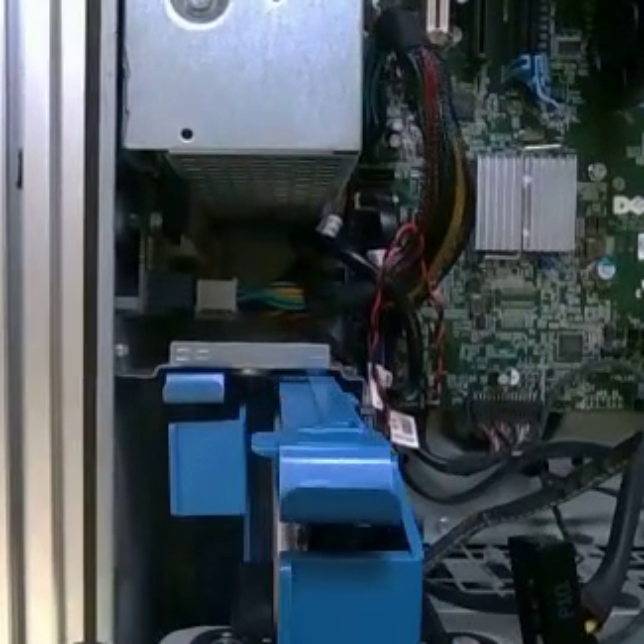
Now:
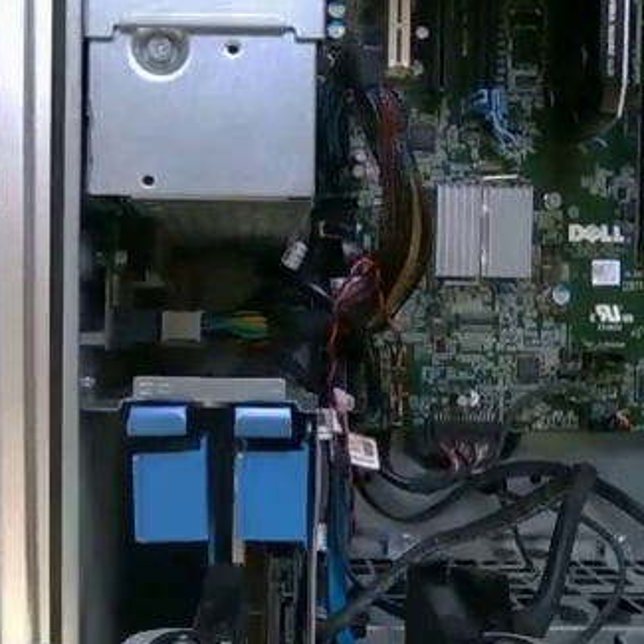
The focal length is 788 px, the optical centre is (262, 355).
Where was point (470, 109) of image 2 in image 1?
[511, 77]
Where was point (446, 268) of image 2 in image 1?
[486, 242]
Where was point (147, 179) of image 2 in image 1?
[186, 132]
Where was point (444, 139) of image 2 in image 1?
[484, 108]
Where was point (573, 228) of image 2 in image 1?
[618, 200]
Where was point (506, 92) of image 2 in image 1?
[548, 58]
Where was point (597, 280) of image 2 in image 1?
[643, 254]
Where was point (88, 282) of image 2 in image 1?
[122, 245]
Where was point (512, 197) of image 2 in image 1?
[555, 167]
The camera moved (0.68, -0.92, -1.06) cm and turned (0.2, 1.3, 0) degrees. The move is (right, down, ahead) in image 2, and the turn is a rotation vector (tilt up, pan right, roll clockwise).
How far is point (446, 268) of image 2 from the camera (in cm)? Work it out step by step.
In image 1: (486, 242)
Lens distortion: small
Corrected for the turn = (486, 242) rotated by (-0.2, -1.3, 0) degrees = (467, 245)
Parallax in y = 245 − 268 = -23 px
Pixels from centre = 245 − 355 = -110 px
Depth = (focal length × move down − pixels from centre × move ahead) ÷ parallax = (788 × (-0.92) − (-110) × (-1.06)) ÷ (-23) = (-724.96 − 116.6) ÷ (-23) = -841.56 ÷ (-23) = 36.6 cm
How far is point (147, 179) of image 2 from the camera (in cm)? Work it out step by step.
In image 1: (186, 132)
Lens distortion: small
Corrected for the turn = (186, 132) rotated by (-0.2, -1.3, 0) degrees = (168, 134)
Parallax in y = 134 − 179 = -45 px
Pixels from centre = 134 − 355 = -221 px
Depth = (focal length × move down − pixels from centre × move ahead) ÷ parallax = (788 × (-0.92) − (-221) × (-1.06)) ÷ (-45) = (-724.96 − 234.26) ÷ (-45) = -959.22 ÷ (-45) = 21.3 cm
